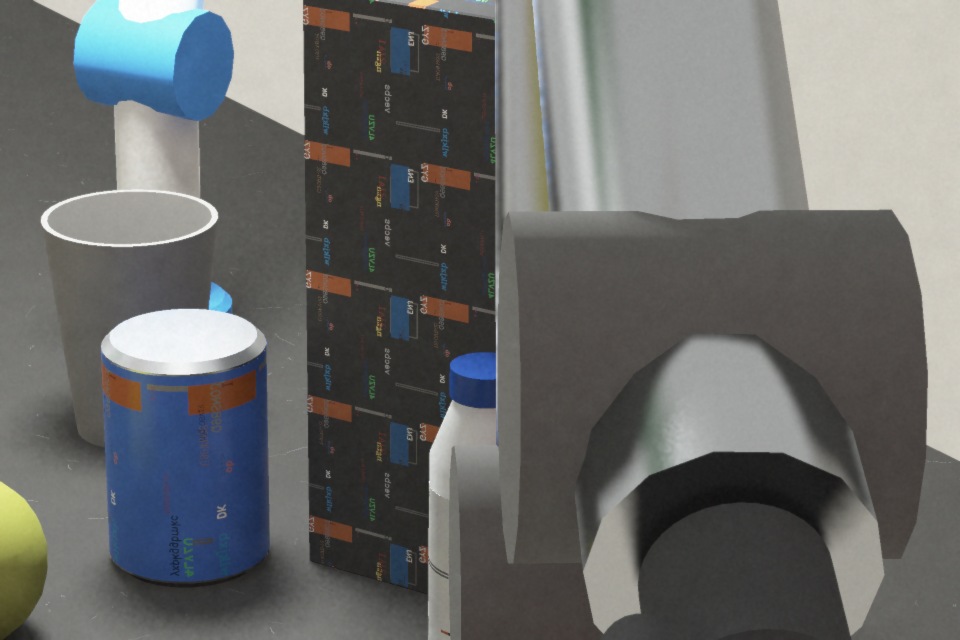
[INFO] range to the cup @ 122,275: 126.3 centimeters
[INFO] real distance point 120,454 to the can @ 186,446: 3.4 centimeters
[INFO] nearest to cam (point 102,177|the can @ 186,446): The can @ 186,446
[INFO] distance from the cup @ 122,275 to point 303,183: 46.3 centimeters
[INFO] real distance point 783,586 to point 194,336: 68.6 centimeters
